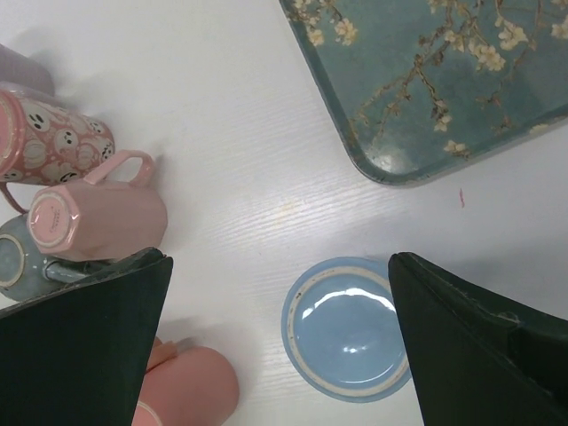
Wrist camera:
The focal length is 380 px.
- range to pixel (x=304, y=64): 374 millimeters
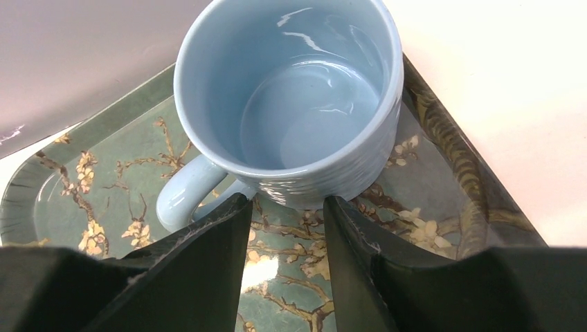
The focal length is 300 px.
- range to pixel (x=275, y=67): 165 millimeters
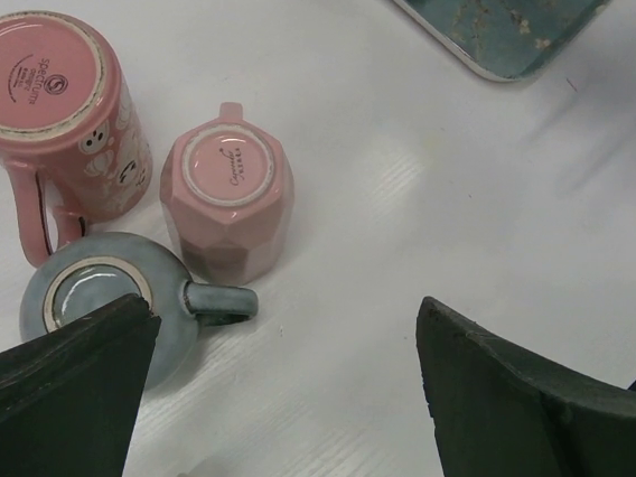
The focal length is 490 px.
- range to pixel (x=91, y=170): 272 millimeters
